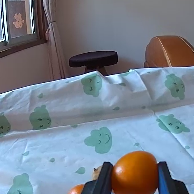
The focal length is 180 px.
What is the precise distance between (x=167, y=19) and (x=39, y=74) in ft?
5.909

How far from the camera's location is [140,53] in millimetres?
2335

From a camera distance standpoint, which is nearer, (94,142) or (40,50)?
(94,142)

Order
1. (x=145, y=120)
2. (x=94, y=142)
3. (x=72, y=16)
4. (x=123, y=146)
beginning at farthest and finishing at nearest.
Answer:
(x=72, y=16) → (x=145, y=120) → (x=94, y=142) → (x=123, y=146)

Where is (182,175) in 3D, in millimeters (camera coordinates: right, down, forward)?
(97, 90, 168)

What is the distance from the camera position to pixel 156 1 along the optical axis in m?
2.017

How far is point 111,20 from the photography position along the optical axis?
2249 millimetres

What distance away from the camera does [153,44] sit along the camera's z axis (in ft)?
4.999

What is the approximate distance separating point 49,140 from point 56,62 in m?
2.091

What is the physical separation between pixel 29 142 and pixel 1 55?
147.0 cm

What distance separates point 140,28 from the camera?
7.240 ft

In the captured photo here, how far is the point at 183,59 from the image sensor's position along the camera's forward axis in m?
1.106

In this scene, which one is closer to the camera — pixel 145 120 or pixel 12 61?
pixel 145 120

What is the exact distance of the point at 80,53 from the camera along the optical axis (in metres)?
2.482

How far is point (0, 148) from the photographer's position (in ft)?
0.895

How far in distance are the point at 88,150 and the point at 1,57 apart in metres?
1.556

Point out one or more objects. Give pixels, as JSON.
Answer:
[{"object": "small brown fruit", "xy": [97, 172]}]

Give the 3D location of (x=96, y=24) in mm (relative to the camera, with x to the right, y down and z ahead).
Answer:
(-40, -1021, 2300)
